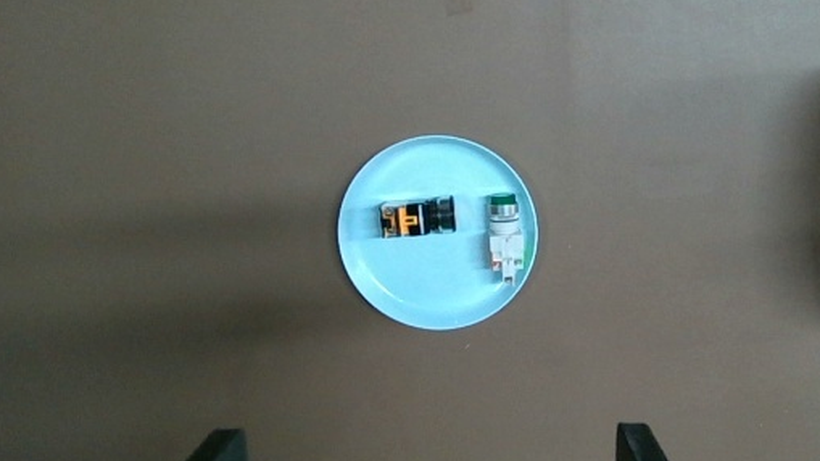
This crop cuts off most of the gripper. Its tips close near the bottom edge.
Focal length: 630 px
Straight-line range from the fingertips to the blue plate at pixel (432, 281): 0.44 m.
